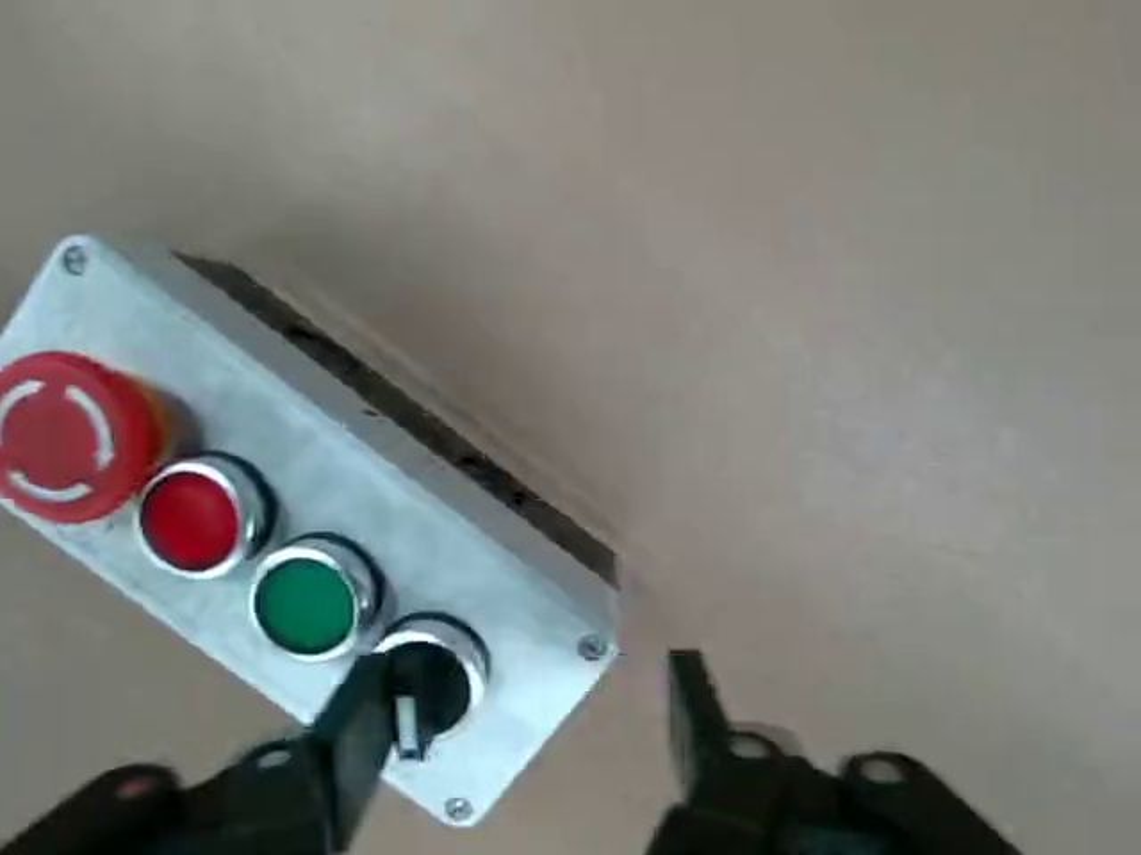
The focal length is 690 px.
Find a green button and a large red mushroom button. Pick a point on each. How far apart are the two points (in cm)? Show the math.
Green button: pixel (303, 601), depth ≈ 15.7 cm
Large red mushroom button: pixel (81, 426), depth ≈ 14.6 cm
Gap in the image plane ≈ 5.9 cm
Depth gap = 15.7 - 14.6 = 1.1 cm
Distance = √(gap in the image plane² + depth gap²) = √(5.9² + 1.1²) = 6.0 cm
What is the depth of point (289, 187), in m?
0.22
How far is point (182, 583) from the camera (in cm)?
17.0
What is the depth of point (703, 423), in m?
0.23
